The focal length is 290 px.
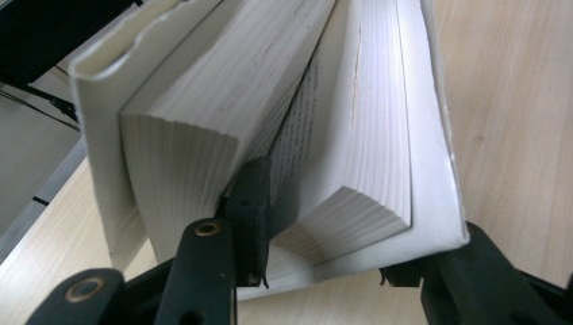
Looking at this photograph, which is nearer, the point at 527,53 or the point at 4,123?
the point at 527,53

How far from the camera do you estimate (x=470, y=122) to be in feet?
0.692

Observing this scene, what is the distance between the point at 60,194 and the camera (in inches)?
15.15

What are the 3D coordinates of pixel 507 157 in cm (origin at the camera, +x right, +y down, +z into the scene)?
(14.4, -0.3, 18.9)

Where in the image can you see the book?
(350,136)

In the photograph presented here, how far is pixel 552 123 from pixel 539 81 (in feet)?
0.120

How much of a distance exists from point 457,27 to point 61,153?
1.473 meters

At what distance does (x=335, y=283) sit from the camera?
19.3cm

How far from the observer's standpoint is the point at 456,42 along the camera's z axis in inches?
9.92

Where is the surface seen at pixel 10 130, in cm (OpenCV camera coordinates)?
(-101.8, -11.8, 107.2)

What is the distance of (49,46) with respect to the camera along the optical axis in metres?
0.779

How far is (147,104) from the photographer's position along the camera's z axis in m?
0.069

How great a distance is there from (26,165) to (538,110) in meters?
1.529

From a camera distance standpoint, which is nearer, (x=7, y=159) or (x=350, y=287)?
(x=350, y=287)

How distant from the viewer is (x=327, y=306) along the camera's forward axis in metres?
0.189

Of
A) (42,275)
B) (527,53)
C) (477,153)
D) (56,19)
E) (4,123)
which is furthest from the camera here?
(4,123)

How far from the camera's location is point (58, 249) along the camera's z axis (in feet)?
1.071

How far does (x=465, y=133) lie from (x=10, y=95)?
1315 millimetres
